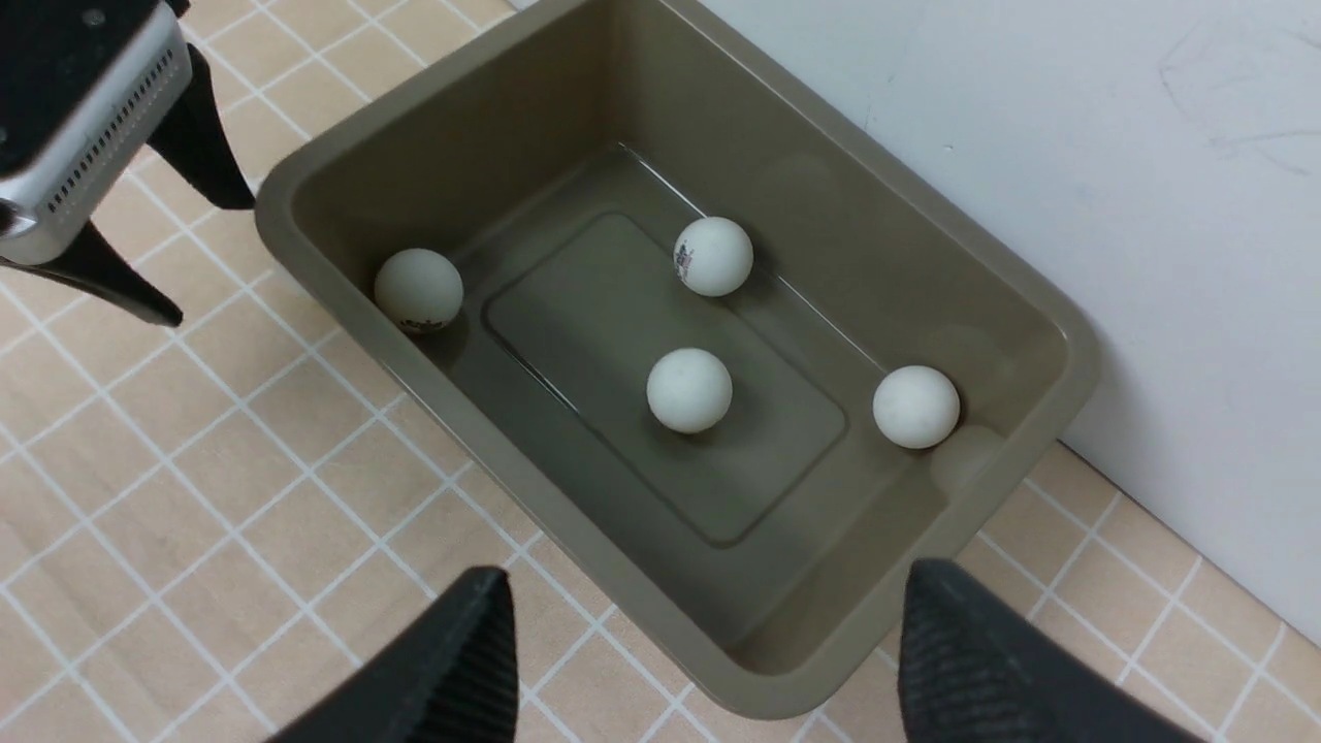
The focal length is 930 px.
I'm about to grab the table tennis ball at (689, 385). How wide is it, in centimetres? 4.0
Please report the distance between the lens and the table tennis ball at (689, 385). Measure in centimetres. 43.2
